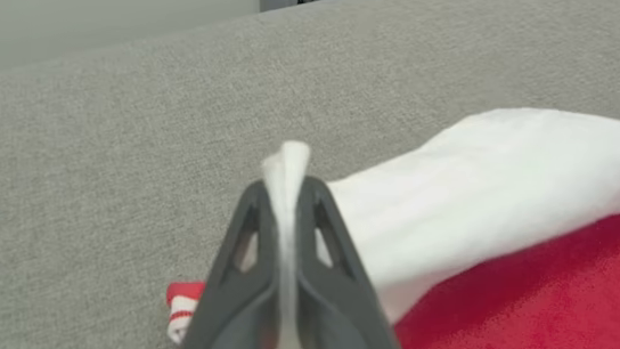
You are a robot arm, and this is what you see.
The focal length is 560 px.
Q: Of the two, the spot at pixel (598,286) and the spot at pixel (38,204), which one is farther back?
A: The spot at pixel (38,204)
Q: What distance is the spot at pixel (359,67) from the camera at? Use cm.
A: 30.6 cm
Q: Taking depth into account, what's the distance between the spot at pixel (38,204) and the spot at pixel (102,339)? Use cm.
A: 7.7 cm
